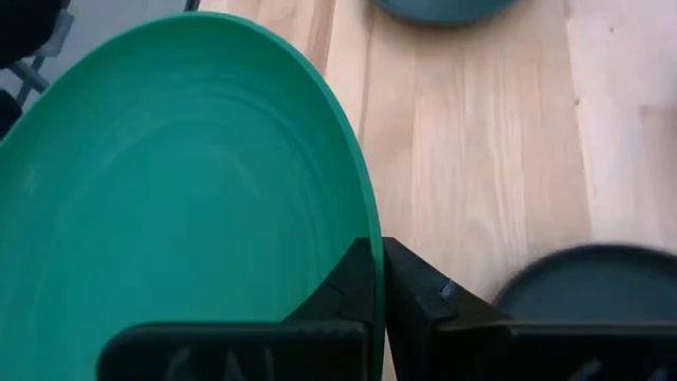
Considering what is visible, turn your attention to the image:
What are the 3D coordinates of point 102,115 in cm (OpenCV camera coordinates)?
(-12.6, -4.1, 18.0)

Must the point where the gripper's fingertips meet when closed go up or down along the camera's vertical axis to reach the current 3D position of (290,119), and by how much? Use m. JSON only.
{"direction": "up", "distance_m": 0.050}

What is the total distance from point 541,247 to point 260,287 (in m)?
0.23

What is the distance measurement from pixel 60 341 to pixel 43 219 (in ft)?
0.21

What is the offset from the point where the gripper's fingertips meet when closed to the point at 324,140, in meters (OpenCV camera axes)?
(-0.017, -0.039, 0.026)

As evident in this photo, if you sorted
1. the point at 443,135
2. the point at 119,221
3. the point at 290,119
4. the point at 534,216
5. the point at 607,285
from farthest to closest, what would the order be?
the point at 443,135, the point at 534,216, the point at 607,285, the point at 119,221, the point at 290,119

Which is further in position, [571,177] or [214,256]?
[571,177]

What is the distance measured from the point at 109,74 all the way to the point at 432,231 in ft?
0.81

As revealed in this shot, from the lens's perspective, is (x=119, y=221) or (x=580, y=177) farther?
(x=580, y=177)

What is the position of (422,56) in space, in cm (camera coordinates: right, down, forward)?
(8.4, -13.9, 34.7)

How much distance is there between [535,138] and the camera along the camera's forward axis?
0.30 metres

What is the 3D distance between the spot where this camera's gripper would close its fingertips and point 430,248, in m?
0.19

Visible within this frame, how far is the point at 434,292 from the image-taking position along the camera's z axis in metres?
0.07

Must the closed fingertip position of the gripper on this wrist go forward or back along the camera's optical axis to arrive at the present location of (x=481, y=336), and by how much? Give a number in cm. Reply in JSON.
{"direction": "back", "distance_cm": 6.6}

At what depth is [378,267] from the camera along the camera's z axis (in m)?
0.09

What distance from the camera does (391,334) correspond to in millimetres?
86

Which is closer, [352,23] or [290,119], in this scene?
[290,119]

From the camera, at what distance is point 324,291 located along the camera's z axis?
7.0 centimetres

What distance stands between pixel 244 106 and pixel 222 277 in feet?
0.26

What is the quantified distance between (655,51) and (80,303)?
46.1 cm

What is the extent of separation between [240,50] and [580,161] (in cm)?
27.9

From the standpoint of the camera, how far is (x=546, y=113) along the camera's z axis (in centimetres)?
30.1

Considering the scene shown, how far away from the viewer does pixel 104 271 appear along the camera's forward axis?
171 millimetres

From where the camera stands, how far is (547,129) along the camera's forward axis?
0.30 metres

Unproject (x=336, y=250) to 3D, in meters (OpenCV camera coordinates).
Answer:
(-0.001, 0.022, 0.131)

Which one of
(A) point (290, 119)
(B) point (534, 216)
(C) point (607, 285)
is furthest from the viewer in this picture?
(B) point (534, 216)

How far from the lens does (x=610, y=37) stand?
1.018 feet
